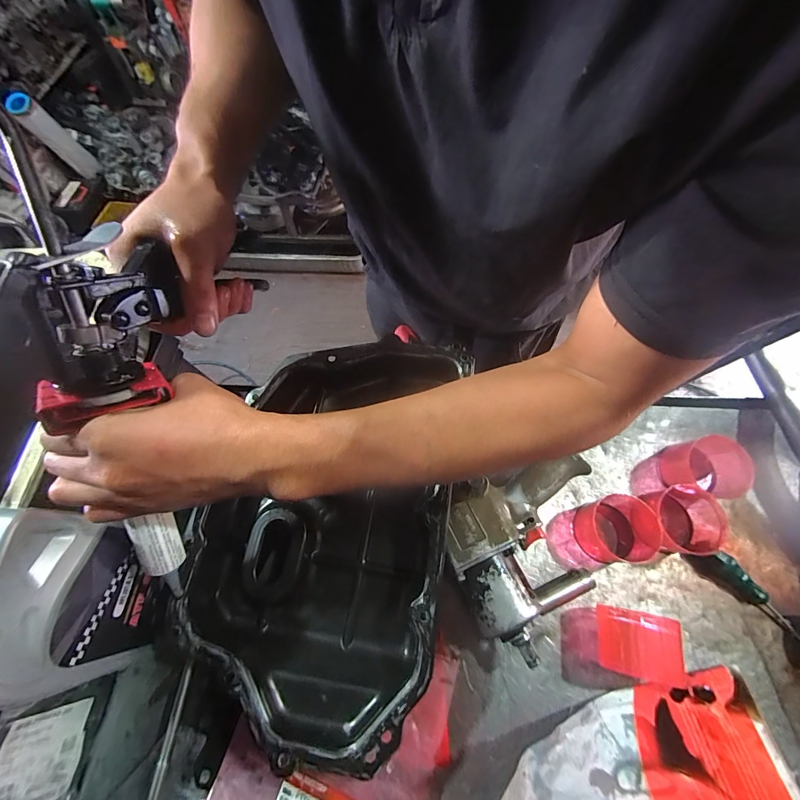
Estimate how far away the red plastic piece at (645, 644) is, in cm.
33.7
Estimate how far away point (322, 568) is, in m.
0.33
